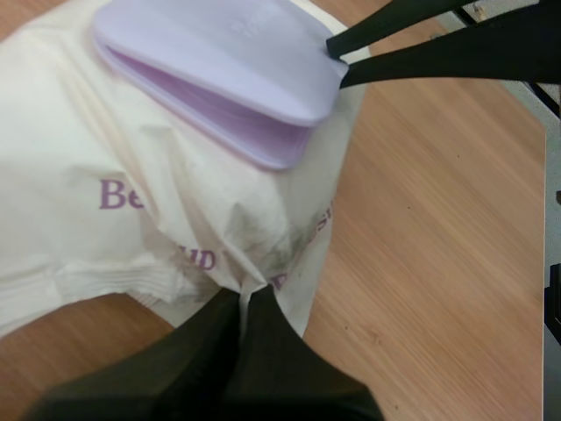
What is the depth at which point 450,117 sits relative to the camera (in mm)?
403

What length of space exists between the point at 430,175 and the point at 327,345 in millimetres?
199

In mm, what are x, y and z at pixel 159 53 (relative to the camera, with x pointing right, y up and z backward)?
(-40, 50, -107)

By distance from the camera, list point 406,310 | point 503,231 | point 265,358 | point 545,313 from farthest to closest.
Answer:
point 503,231 > point 545,313 > point 406,310 > point 265,358

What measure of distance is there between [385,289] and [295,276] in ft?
0.272

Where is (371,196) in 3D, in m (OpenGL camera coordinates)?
(0.060, 0.010, -0.243)

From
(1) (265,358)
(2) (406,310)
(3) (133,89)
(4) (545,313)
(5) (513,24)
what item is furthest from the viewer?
(4) (545,313)

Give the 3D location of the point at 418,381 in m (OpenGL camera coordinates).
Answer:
(0.071, -0.093, -0.182)

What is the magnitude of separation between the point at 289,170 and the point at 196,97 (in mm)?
41

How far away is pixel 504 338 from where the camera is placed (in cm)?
24.0

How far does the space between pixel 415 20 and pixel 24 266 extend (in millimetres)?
150

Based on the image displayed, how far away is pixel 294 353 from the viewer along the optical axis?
72 mm

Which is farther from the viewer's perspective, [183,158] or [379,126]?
[379,126]

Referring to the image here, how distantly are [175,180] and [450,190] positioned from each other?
0.268 meters

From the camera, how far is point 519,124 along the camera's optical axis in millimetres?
539

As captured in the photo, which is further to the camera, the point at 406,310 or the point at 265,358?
the point at 406,310

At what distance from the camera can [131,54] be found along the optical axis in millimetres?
106

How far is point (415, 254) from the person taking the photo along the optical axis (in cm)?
23.5

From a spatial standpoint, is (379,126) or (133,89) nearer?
(133,89)

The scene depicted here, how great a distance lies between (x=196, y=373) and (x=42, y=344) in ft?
0.266

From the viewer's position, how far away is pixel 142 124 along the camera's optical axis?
4.36 inches

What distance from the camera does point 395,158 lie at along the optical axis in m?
0.286

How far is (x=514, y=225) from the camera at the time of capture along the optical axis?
1.115 feet
